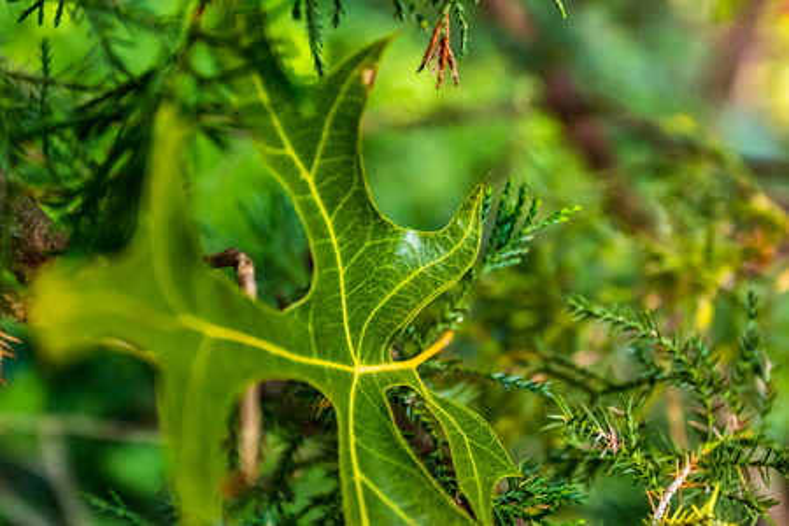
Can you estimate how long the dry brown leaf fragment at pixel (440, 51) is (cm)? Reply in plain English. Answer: Physically, the dry brown leaf fragment at pixel (440, 51) is about 1.9 cm in length.
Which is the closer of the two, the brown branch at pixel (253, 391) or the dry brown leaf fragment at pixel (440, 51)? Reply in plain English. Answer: Between the brown branch at pixel (253, 391) and the dry brown leaf fragment at pixel (440, 51), the one closer to the camera is the dry brown leaf fragment.
